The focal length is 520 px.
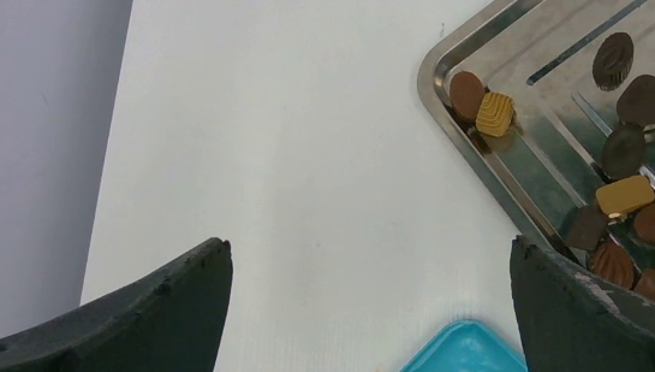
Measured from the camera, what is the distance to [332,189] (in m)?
0.40

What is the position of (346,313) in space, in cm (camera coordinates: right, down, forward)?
(1.5, 9.1, 37.3)

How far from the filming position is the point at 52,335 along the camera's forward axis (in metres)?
0.09

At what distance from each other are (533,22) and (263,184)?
243mm

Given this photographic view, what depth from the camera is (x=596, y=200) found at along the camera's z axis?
312mm

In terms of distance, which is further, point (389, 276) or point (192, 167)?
point (192, 167)

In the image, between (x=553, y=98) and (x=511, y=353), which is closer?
(x=511, y=353)

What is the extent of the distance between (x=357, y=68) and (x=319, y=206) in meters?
0.12

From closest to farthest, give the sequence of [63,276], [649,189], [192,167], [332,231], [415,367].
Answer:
1. [649,189]
2. [415,367]
3. [332,231]
4. [192,167]
5. [63,276]

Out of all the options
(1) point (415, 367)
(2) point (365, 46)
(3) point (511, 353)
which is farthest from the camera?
(2) point (365, 46)

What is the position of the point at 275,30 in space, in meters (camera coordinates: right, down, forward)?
(-0.045, -0.138, 0.468)

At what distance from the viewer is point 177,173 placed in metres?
0.47

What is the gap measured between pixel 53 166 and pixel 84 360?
1.598 feet

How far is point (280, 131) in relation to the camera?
437 millimetres

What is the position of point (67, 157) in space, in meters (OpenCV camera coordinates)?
(-0.248, -0.028, 0.523)

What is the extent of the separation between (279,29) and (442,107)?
17.6 centimetres

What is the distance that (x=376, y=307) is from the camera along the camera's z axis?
0.36 meters

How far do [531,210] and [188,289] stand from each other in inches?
10.82

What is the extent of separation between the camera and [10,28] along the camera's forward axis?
477 mm

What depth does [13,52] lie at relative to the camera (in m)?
0.48

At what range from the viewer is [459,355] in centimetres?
33.1

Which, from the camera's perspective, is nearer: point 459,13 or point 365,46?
point 459,13

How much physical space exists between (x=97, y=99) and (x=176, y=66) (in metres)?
0.11
